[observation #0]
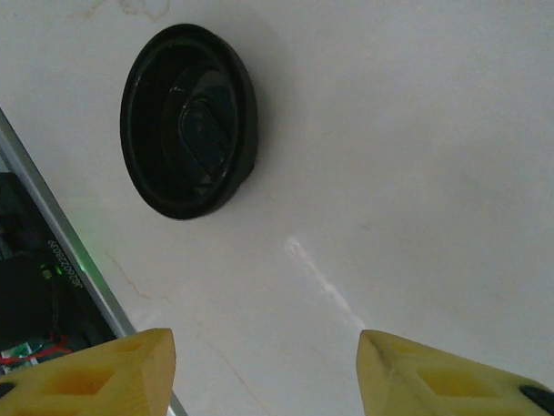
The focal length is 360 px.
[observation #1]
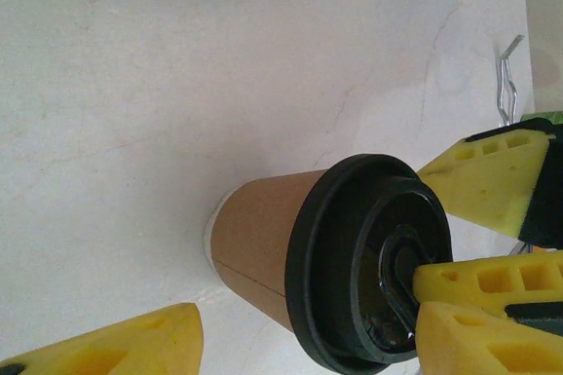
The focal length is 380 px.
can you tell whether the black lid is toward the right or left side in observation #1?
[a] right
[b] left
[a] right

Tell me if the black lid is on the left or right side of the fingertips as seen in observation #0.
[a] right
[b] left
[b] left

